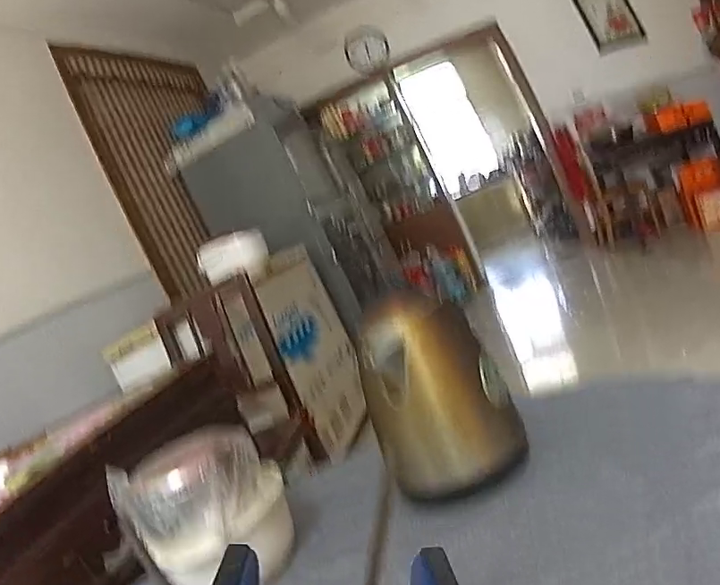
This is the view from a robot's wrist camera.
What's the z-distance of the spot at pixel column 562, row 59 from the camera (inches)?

147.5in.

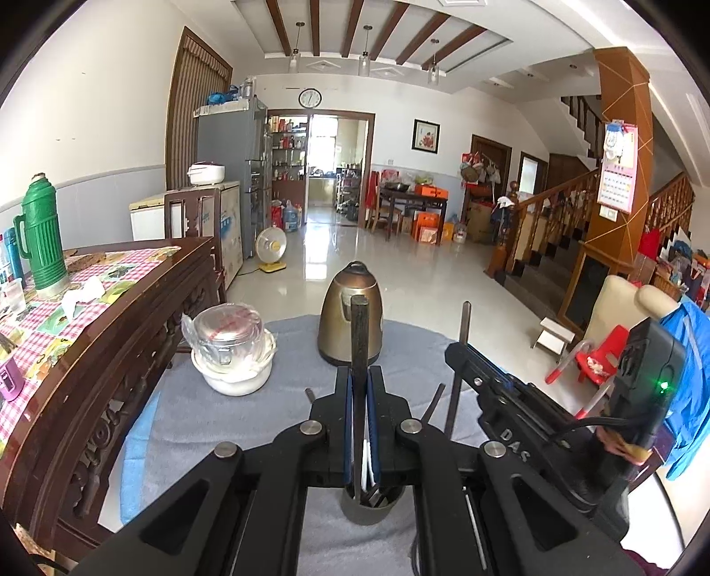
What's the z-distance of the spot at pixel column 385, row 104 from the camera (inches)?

130.8in.

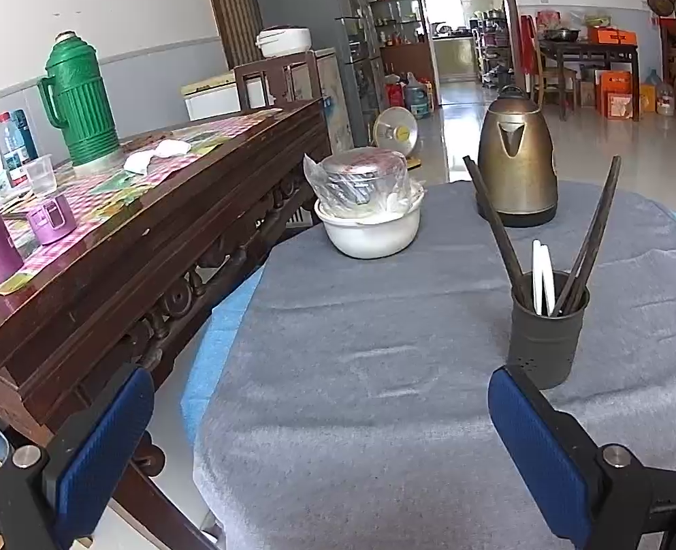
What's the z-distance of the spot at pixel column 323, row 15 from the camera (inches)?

94.7in.

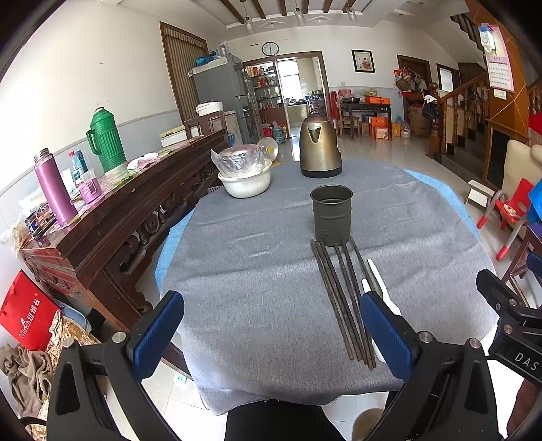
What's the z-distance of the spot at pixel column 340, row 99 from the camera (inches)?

132.8in.

